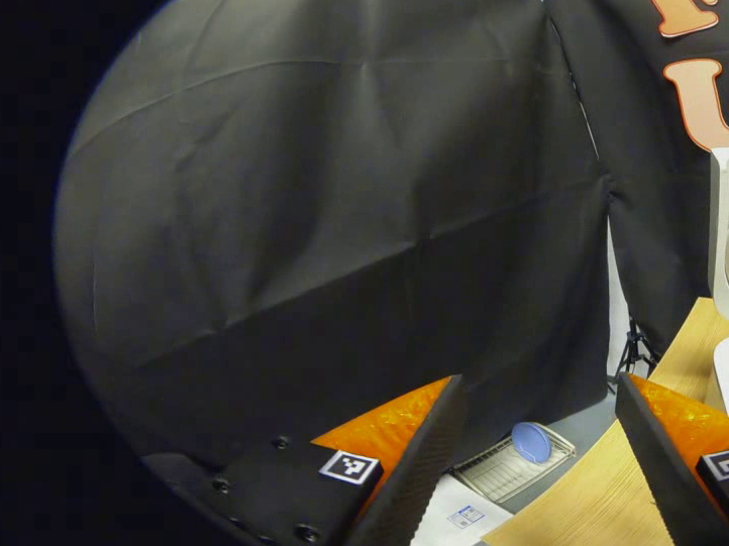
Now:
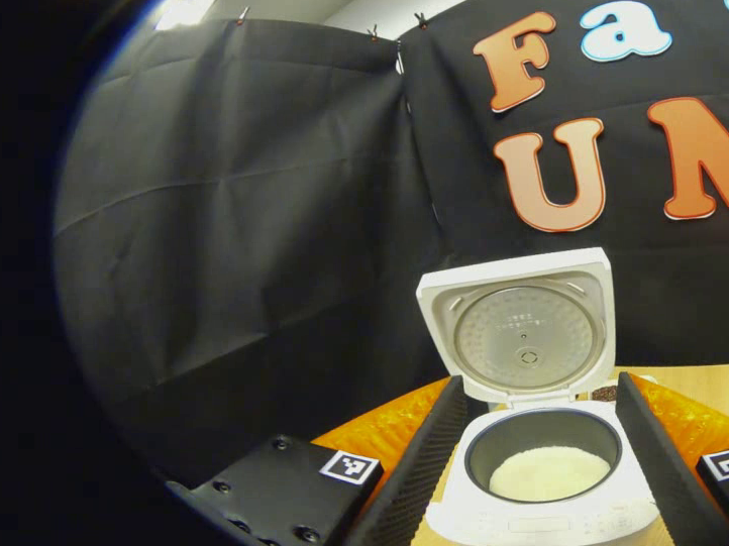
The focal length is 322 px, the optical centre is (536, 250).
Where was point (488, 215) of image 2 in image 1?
[648, 137]
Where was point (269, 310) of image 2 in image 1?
[416, 213]
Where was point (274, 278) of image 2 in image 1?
[427, 174]
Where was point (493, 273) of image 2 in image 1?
out of view
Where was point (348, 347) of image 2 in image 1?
[502, 267]
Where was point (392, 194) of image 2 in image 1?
[551, 107]
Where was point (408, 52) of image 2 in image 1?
out of view
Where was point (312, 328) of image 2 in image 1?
[466, 240]
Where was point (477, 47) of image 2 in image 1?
out of view
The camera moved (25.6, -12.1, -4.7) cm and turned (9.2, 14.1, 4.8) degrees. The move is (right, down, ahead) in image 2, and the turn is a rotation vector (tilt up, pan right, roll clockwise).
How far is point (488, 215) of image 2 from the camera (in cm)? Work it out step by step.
Match in image 1: (648, 137)
Lens distortion: too large to triangulate
Depth by eye ≈ 102.4 cm
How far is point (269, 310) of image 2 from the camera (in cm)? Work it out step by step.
Match in image 1: (416, 213)
Lens distortion: too large to triangulate
Depth by eye ≈ 52.7 cm
